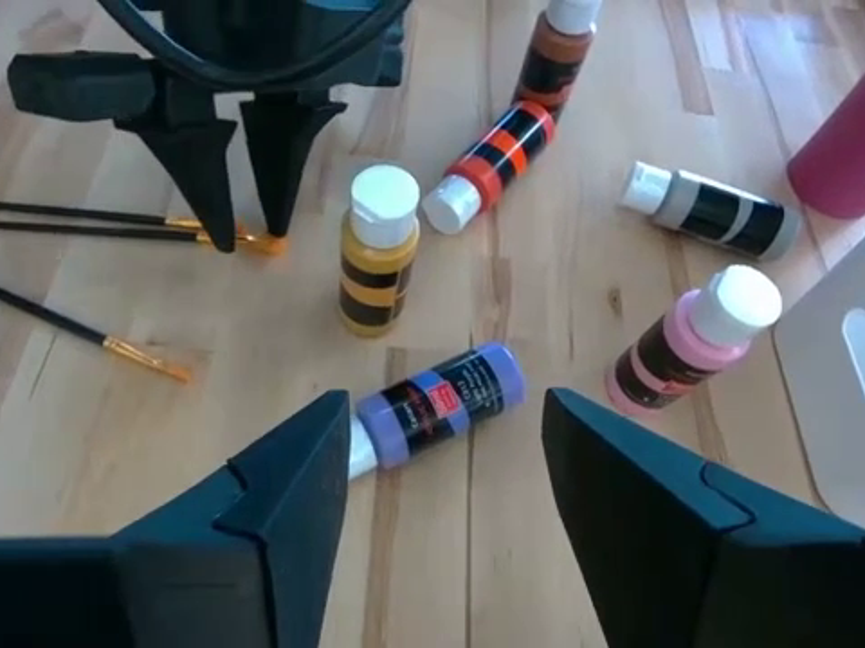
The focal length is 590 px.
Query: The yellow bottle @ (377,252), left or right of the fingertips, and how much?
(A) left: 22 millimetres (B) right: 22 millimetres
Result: (A)
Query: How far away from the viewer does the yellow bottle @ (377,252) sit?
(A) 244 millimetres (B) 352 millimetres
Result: (A)
